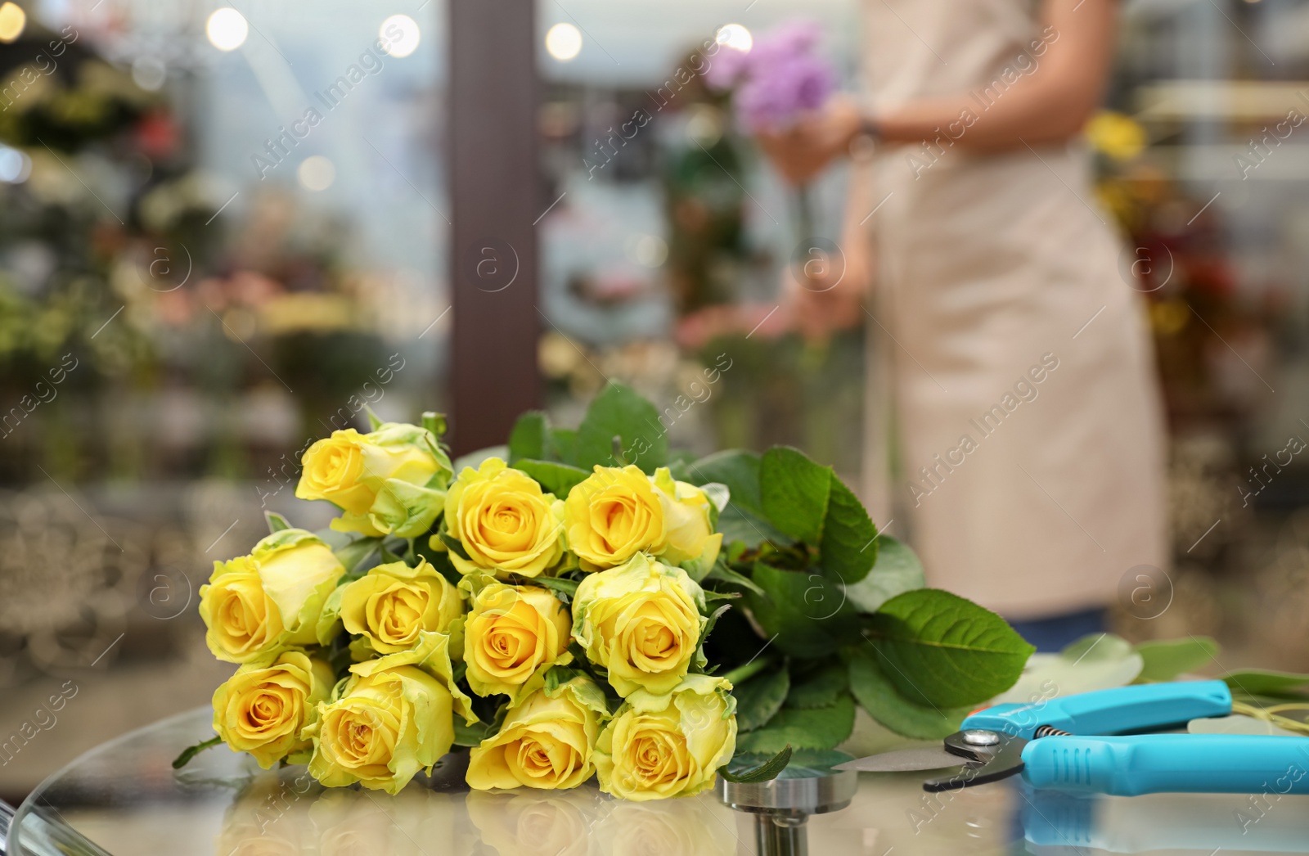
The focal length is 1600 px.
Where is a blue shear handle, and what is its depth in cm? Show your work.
Pixel: (1109, 709)
Opposite edges: (962, 725), (1230, 696)
Size in the image = sqrt((1230 - 962)**2 + (725 - 696)**2) = 270 px
Actual size ~ 10.8 cm
Depth = focal length * actual size / size in the image = 1600 * 10.8 / 270 = 64.0 cm
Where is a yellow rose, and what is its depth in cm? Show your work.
Pixel: (388, 720)
Opposite edges: (320, 781), (449, 661)
Size in the image = sqrt((449 - 320)**2 + (781 - 661)**2) = 176 px
Actual size ~ 6.5 cm
Depth = focal length * actual size / size in the image = 1600 * 6.5 / 176 = 59.1 cm
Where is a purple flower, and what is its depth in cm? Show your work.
Pixel: (775, 76)
Opposite edges: (715, 87), (822, 59)
Size in the image = sqrt((822 - 715)**2 + (87 - 59)**2) = 111 px
Actual size ~ 9.6 cm
Depth = focal length * actual size / size in the image = 1600 * 9.6 / 111 = 138.4 cm
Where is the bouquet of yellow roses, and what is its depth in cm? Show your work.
Pixel: (582, 614)
Opposite edges: (202, 607), (1027, 646)
Size in the image = sqrt((1027 - 202)**2 + (646 - 607)**2) = 826 px
Actual size ~ 31.6 cm
Depth = focal length * actual size / size in the image = 1600 * 31.6 / 826 = 61.2 cm
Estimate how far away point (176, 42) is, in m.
1.833
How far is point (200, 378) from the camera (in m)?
1.819
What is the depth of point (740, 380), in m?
1.869
